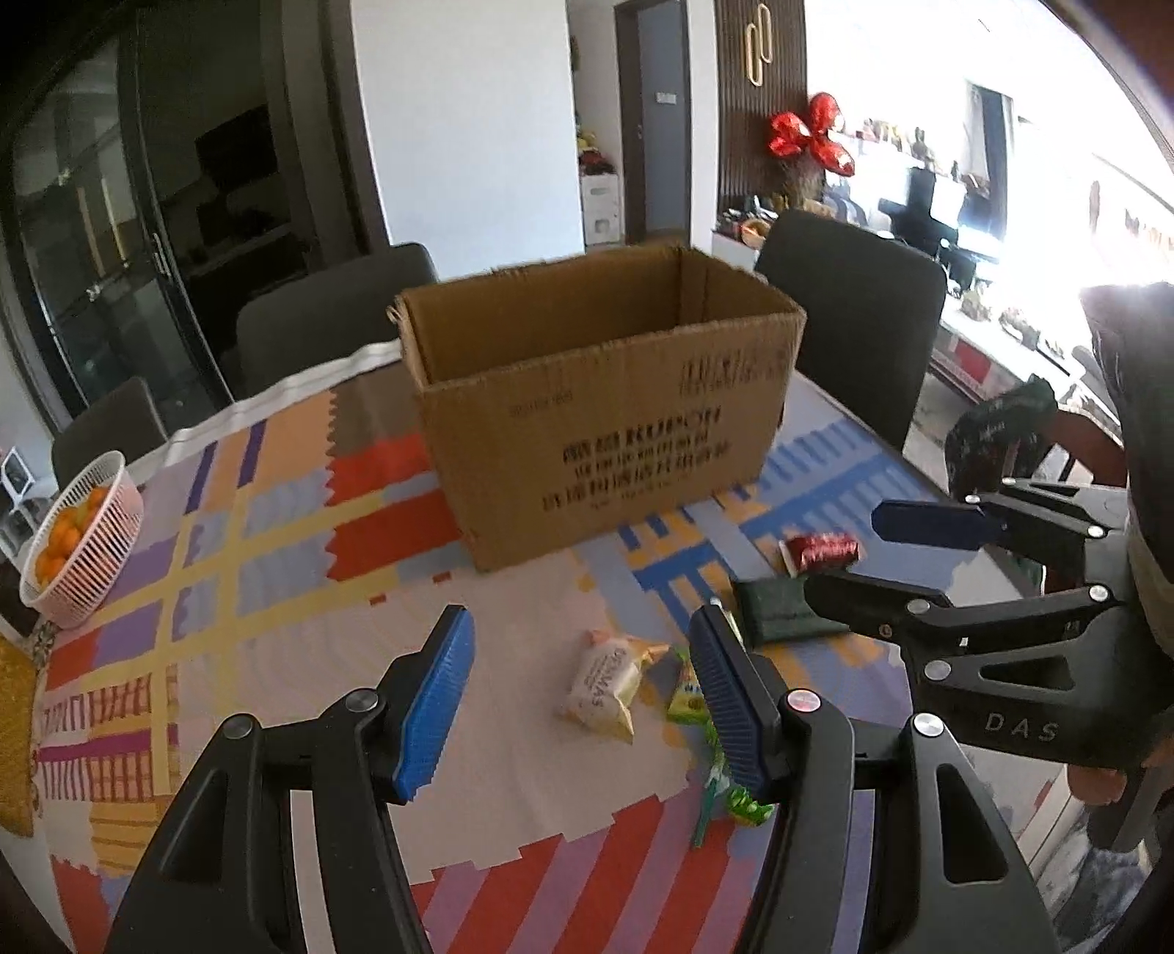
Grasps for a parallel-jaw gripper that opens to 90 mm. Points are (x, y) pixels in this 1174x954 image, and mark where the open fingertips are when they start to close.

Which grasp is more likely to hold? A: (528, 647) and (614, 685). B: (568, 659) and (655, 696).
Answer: B

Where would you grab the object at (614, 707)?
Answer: [[564, 662], [655, 698]]

